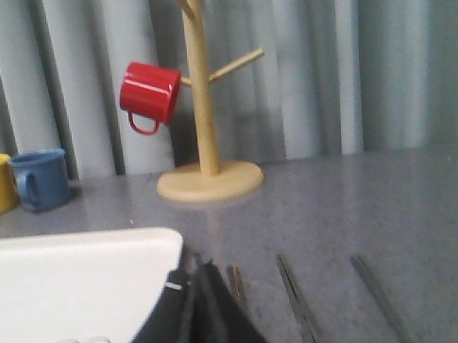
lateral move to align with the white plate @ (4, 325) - Left: 14.7 centimeters
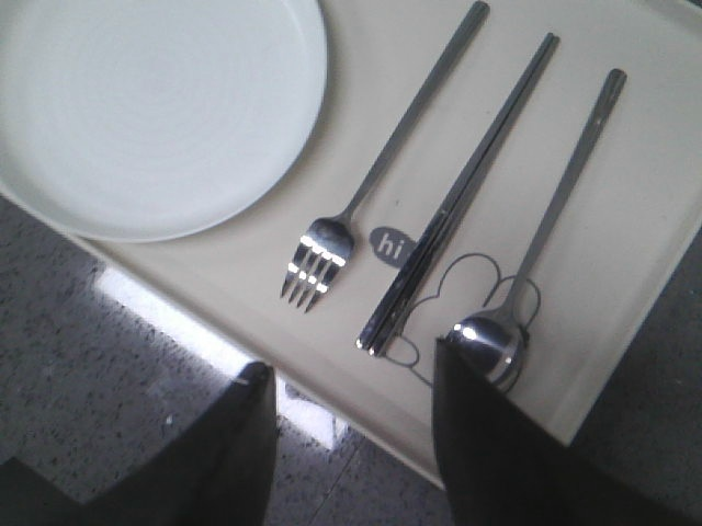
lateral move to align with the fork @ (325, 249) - Left: 1.5 centimeters
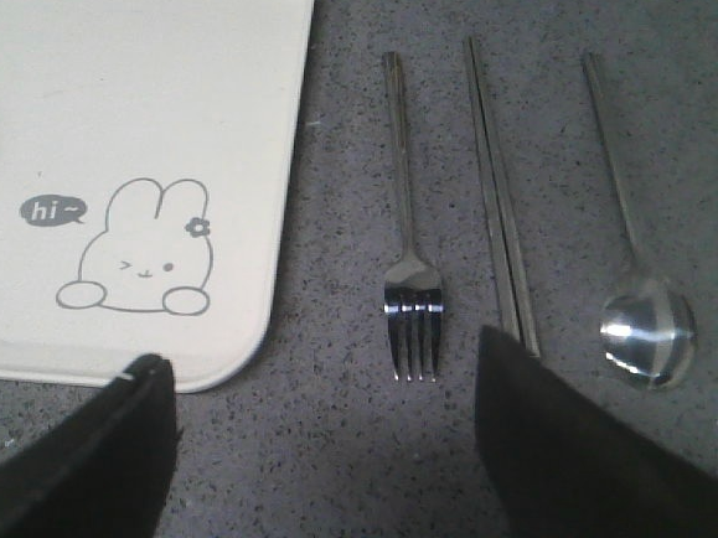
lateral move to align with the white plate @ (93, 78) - Left: 12.9 centimeters
